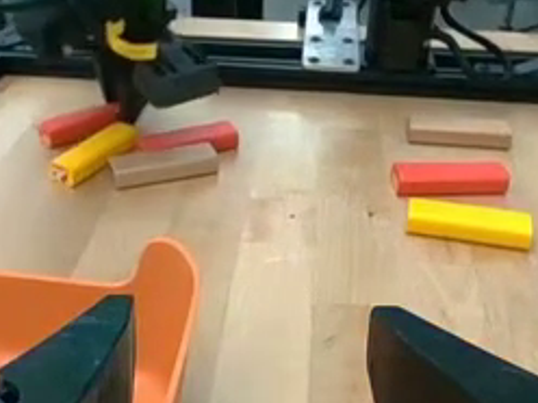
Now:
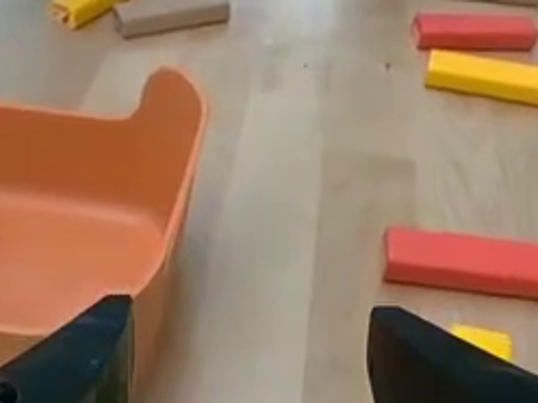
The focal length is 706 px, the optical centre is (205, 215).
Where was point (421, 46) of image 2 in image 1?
[401, 194]
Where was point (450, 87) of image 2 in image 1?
[430, 234]
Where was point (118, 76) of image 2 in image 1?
[115, 233]
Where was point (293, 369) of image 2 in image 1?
out of view
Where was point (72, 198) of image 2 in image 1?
hidden
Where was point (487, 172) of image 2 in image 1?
[470, 317]
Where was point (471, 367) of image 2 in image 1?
on the gripper
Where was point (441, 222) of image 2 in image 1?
hidden
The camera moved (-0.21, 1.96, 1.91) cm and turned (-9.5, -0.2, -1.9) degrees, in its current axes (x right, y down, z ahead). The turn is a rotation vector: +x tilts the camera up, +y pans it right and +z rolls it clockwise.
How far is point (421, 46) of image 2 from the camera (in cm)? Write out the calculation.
Match in image 1: (401, 194)
Lens distortion: small
Without the rotation = (401, 194) rotated by (9.5, 0.2, 1.9) degrees = (410, 82)
Disparity in y = 82 − 46 = 36 px
Pixels from centre = 82 − 215 = -133 px
Depth = (focal length × move down − pixels from centre × move ahead) / disparity = (706 × 1.96 − (-133) × 1.91) / 36 = (1383.76 − (-254.03)) / 36 = 1637.79 / 36 = 45.5 cm
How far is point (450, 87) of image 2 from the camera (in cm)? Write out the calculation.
Match in image 1: (430, 234)
Lens distortion: small
Without the rotation = (430, 234) rotated by (9.5, 0.2, 1.9) degrees = (436, 124)
Disparity in y = 124 − 87 = 37 px
Pixels from centre = 124 − 215 = -91 px
Depth = (focal length × move down − pixels from centre × move ahead) / disparity = (706 × 1.96 − (-91) × 1.91) / 37 = (1383.76 − (-173.81)) / 37 = 1557.57 / 37 = 42.1 cm
